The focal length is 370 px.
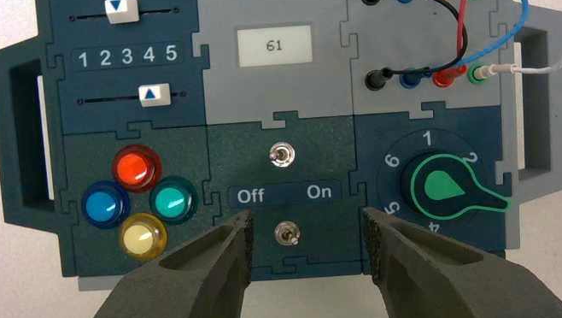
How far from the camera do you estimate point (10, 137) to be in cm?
25.1

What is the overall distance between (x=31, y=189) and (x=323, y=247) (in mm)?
209

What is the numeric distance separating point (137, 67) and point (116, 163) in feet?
0.22

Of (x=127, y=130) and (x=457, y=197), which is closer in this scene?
(x=457, y=197)

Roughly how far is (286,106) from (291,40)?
0.144 feet

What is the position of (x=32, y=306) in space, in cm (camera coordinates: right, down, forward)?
(-23.7, 14.0, 35.0)

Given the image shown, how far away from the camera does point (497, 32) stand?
241mm

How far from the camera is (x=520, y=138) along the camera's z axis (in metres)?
0.33

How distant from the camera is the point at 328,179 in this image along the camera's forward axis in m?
0.25

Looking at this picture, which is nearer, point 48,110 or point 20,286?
point 48,110

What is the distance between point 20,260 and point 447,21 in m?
0.42

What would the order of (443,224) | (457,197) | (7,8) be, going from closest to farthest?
(457,197)
(443,224)
(7,8)

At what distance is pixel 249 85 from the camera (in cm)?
24.8

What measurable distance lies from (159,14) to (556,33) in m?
0.26

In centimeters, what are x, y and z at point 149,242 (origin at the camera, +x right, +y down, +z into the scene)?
(-8.7, 5.6, 24.7)

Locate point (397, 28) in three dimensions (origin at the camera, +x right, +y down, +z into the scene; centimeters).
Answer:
(7.7, -8.7, 24.4)

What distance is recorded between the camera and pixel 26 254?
34.7 cm

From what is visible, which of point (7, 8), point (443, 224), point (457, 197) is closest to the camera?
point (457, 197)

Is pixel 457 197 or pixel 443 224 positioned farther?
pixel 443 224

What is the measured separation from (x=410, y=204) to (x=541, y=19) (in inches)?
5.93

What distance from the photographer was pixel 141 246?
24.7 centimetres

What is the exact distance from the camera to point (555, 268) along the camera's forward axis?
1.107ft

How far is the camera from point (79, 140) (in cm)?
25.2
